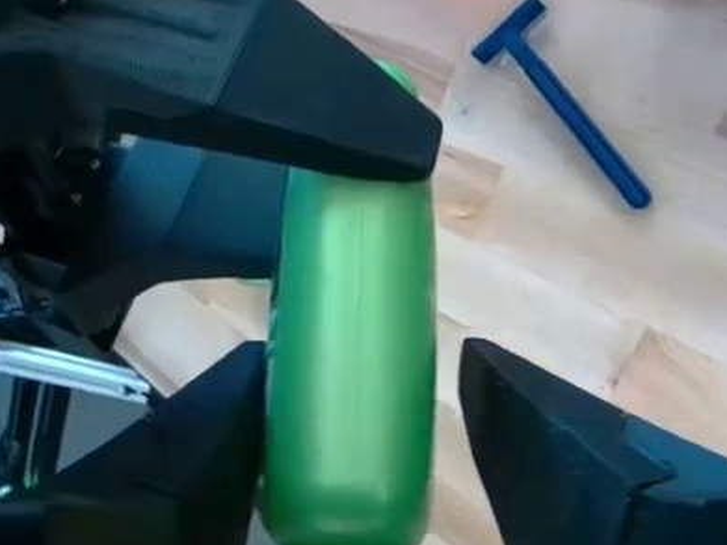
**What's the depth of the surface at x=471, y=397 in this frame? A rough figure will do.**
It's roughly 11 cm from the lens.

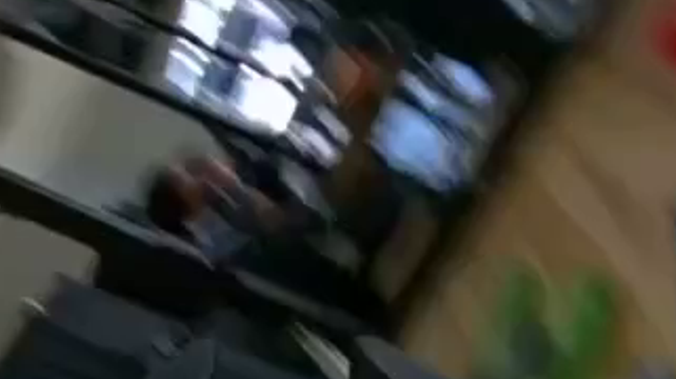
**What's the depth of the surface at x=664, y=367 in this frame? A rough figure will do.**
It's roughly 36 cm from the lens.

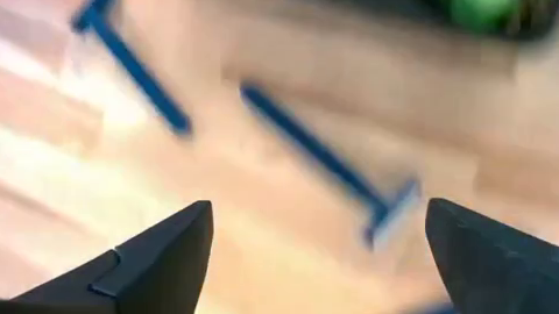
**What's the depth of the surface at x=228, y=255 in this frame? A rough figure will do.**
It's roughly 24 cm from the lens.

